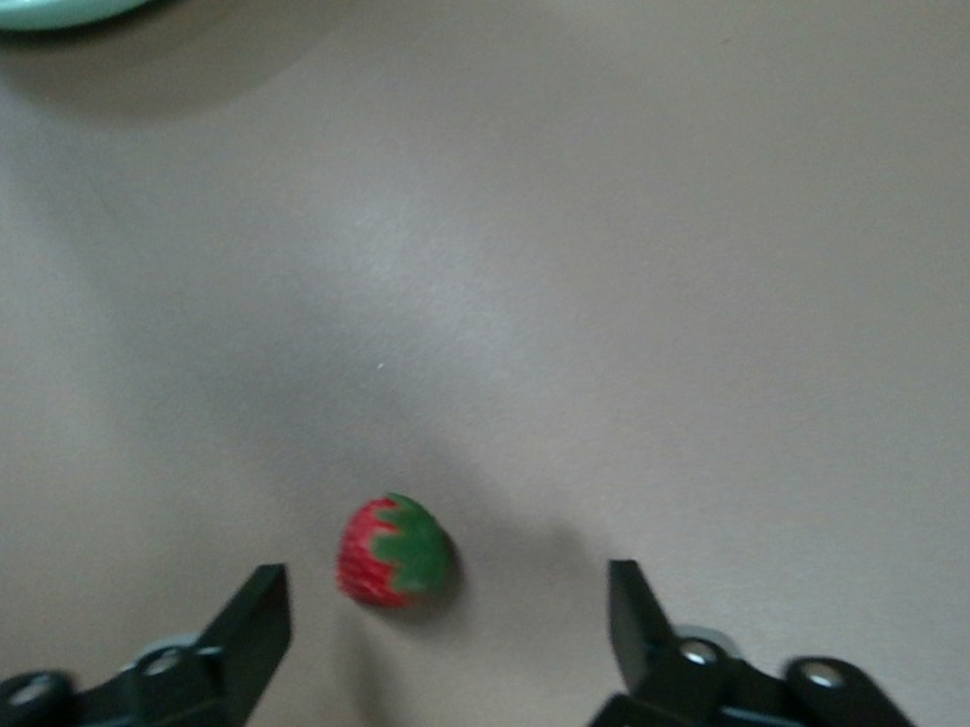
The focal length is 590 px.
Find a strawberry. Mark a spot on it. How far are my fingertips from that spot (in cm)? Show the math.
Where the fingertips would meet: at (450, 579), depth: about 16.4 cm
Strawberry: at (396, 549), depth: about 16.0 cm
Forward = object depth - fingertip depth = 16.0 - 16.4 = -0.4 cm
Right of the fingertips: about -1.5 cm
Down from the fingertips: about -1.0 cm
Straight-line distance = sqrt(forward^2 + right^2 + down^2) = sqrt((-0.4)^2 + (-1.5)^2 + (-1.0)^2) = 1.8 cm
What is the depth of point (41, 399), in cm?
20.1
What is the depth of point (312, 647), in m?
0.17
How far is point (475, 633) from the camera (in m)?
0.17
